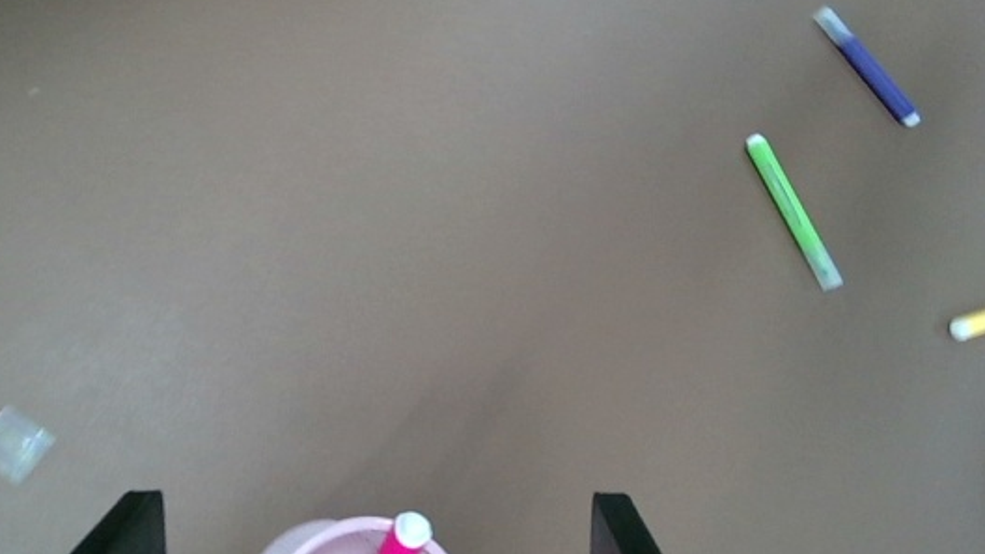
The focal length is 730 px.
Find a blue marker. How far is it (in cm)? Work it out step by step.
Pixel: (862, 62)
Edge pixels: (820, 10), (915, 125)
Apparent size = √((915 − 820)² + (125 − 10)²) = 149 px
Real size ≈ 13.4 cm
Depth = focal length × real size / apparent size = 730 × 13.4 / 149 = 65.7 cm
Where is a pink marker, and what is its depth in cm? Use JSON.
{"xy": [411, 532], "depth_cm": 28.5}
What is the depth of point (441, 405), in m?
0.42
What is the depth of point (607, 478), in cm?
43.8
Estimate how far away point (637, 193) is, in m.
0.52
